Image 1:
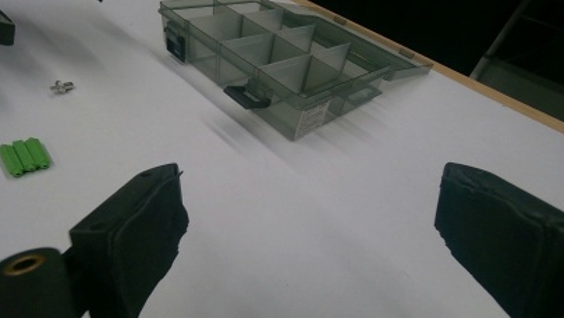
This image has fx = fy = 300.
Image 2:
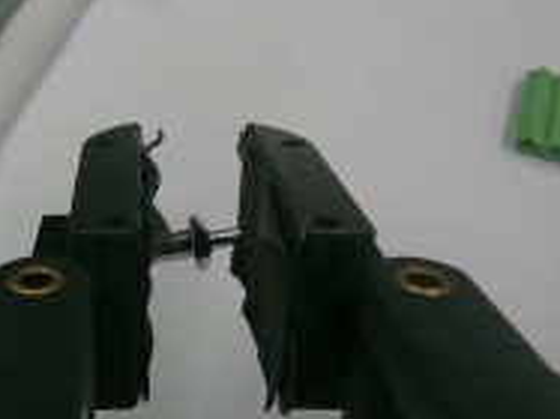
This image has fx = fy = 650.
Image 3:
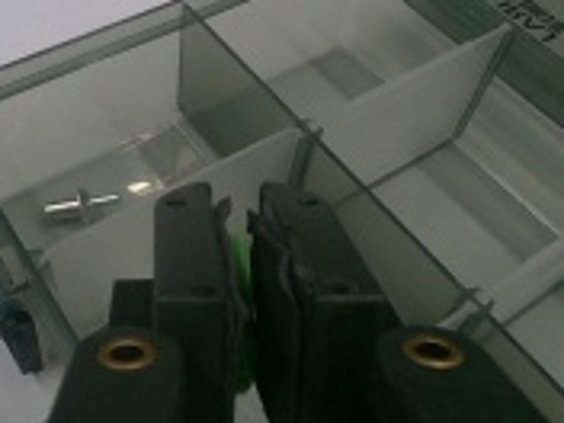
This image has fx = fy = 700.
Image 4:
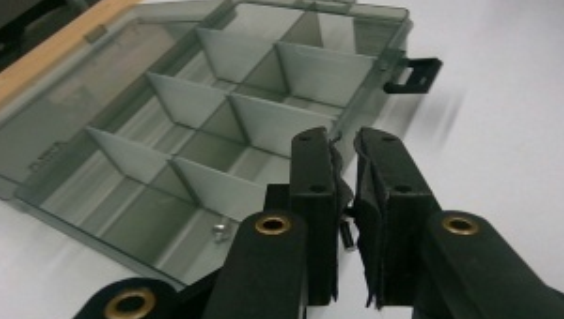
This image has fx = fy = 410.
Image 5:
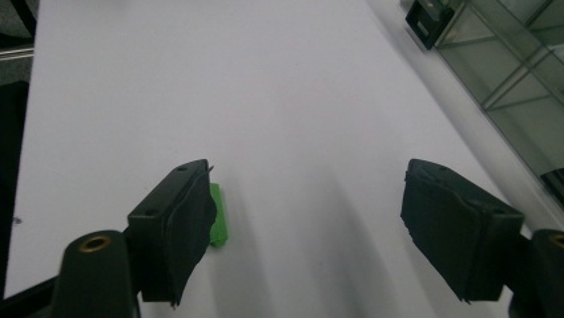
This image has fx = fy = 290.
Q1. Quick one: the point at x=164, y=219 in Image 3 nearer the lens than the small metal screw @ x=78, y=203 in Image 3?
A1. Yes.

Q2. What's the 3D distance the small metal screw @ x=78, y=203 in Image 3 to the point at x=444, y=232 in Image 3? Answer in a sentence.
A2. In the real scene, the small metal screw @ x=78, y=203 in Image 3 and the point at x=444, y=232 in Image 3 are separated by 10 cm, point to point.

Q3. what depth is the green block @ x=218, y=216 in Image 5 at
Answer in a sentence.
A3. The green block @ x=218, y=216 in Image 5 has a depth from the camera of 11 cm.

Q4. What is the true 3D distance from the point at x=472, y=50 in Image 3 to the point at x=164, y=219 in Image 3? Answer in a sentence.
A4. Between the point at x=472, y=50 in Image 3 and the point at x=164, y=219 in Image 3, the distance is 11 cm.

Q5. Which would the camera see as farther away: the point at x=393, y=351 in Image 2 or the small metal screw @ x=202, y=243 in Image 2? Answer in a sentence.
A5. Comparing the point at x=393, y=351 in Image 2 with the small metal screw @ x=202, y=243 in Image 2, the object at greater depth is the small metal screw @ x=202, y=243 in Image 2.

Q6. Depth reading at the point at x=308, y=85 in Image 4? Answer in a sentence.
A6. The point at x=308, y=85 in Image 4 lies at roughly 26 cm from the camera.

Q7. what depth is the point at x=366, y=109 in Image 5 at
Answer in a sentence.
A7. The camera sees the point at x=366, y=109 in Image 5 at a depth of 15 cm.

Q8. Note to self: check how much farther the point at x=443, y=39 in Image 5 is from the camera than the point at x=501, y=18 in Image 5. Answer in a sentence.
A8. The depth of the point at x=443, y=39 in Image 5 exceeds that of the point at x=501, y=18 in Image 5 by 3 cm.

